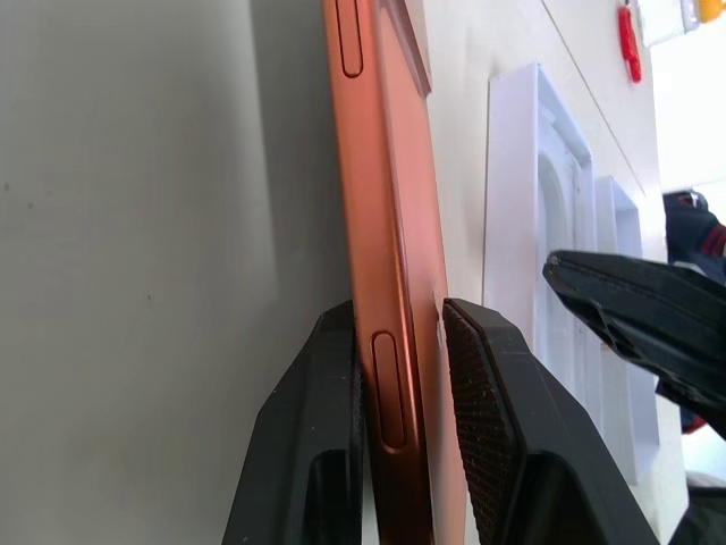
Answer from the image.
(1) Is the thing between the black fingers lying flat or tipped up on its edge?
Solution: Tipped up on its edge
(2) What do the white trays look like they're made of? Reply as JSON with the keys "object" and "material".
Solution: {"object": "white trays", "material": "plastic"}
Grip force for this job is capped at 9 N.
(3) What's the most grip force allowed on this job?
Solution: The most grip force allowed is 9 N.
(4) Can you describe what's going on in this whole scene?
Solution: A gripper with dark fingers is closed around a slim, copper-coloured device over a pale tabletop. White trays sit to the right, with a small red item further off near the top corner. Dark clothing or fabric is partly visible at the right edge.
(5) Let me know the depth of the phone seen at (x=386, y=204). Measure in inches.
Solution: 2.8
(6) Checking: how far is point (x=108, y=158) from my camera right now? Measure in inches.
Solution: 3.0
